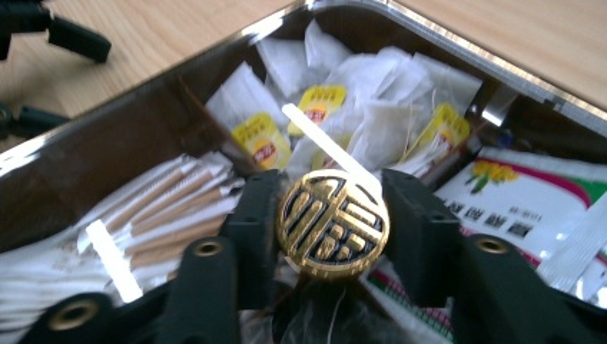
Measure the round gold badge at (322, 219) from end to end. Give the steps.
Actual size ≈ 3.1 cm
Endpoints: (285, 195), (377, 256)
Size in pixels = √((377 - 285)² + (256 - 195)²) = 110 px
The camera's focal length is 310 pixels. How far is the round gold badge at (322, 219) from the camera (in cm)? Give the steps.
Distance = focal length · actual size / size in pixels = 310 · 3.1 / 110 = 8.7 cm
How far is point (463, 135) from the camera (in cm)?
17.3
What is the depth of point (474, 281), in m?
0.062
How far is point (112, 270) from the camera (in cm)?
12.5
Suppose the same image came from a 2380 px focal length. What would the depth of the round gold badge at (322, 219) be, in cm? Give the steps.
Distance = focal length · actual size / size in pixels = 2380 · 3.1 / 110 = 67.1 cm
